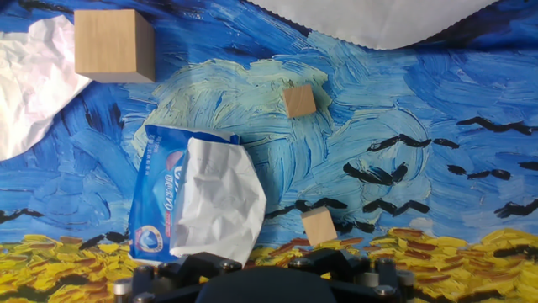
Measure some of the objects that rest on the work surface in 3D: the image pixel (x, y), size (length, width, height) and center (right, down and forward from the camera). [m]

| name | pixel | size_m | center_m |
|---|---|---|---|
| wooden cube | [111, 45] | [0.063, 0.062, 0.057] | [-0.153, -0.102, 0.393] |
| wooden cube | [318, 223] | [0.034, 0.029, 0.030] | [0.052, 0.079, 0.411] |

